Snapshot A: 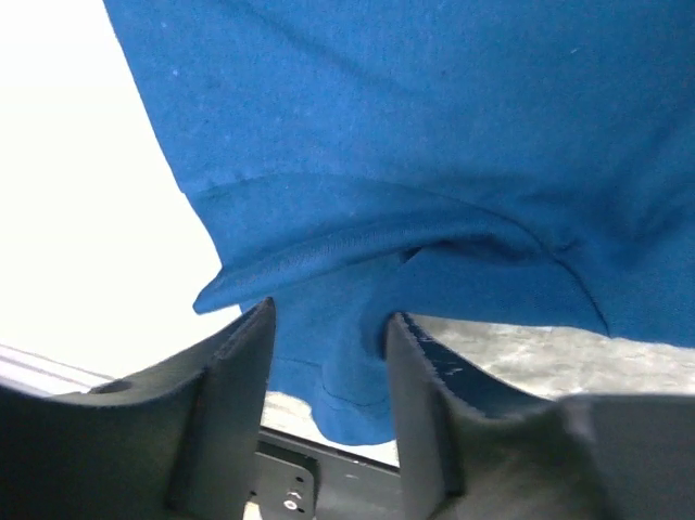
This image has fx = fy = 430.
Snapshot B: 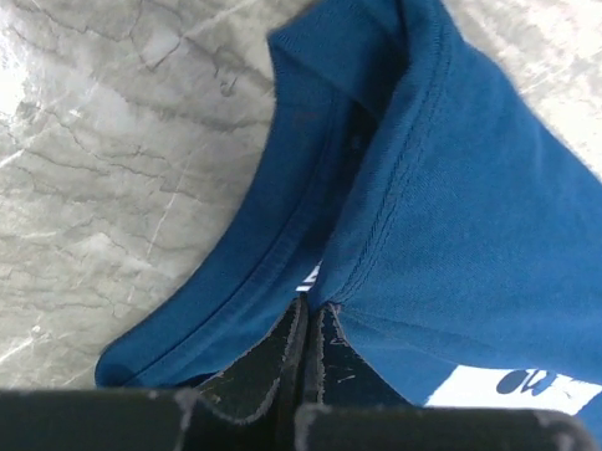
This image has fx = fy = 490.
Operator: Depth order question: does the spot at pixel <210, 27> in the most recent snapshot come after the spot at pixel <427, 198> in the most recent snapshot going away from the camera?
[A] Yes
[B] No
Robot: B
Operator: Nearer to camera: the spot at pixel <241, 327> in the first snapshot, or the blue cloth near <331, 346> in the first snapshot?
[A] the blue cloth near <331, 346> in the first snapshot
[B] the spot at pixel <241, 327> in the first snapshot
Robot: B
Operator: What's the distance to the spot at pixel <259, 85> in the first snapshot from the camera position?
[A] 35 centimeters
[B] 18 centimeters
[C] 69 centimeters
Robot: B
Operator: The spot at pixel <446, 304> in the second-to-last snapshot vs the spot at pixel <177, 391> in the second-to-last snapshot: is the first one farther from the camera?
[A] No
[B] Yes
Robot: B
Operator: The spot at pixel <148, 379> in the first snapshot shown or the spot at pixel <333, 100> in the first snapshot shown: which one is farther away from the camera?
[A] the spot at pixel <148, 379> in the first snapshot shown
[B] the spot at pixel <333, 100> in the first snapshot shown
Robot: B
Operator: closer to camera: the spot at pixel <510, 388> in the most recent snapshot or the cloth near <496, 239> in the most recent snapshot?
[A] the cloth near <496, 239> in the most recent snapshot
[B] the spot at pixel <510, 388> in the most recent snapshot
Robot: A
